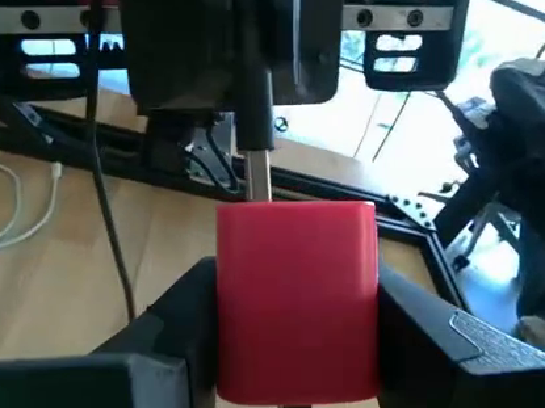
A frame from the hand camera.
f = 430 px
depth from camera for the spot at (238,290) Maybe 3.3 in.
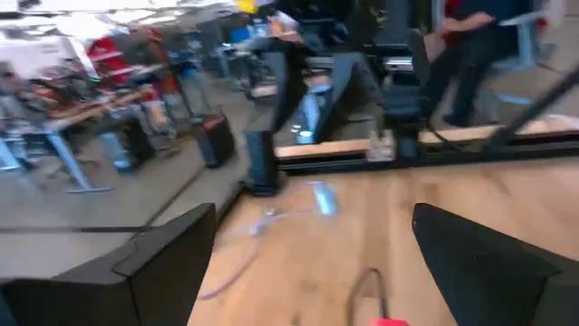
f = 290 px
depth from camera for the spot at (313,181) Maybe 25.4 in.
